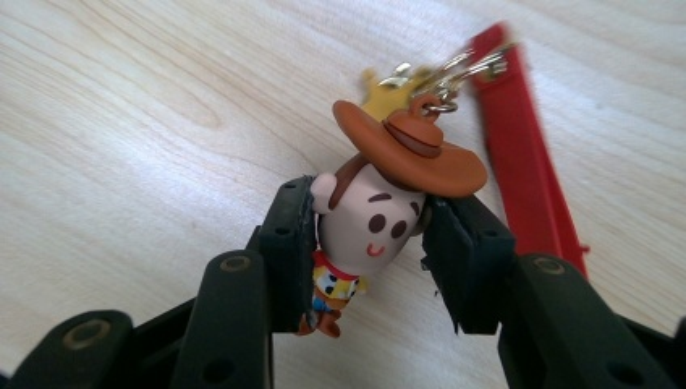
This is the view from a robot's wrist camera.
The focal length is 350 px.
(1) What's the range from the camera to the red strap located at (523,162)?
1. 12 cm 2. 7 cm
Solution: 1
(2) the point at (497,193) further than 10 cm from cam
1. No 2. Yes
Solution: 2
(3) How far into the scene is the point at (214,295), counting from the camera (cm)? Round it.
Solution: 6 cm
(4) Please tell me the depth of the point at (402,273) as seen from the camera.
1. 14 cm 2. 7 cm 3. 10 cm
Solution: 1
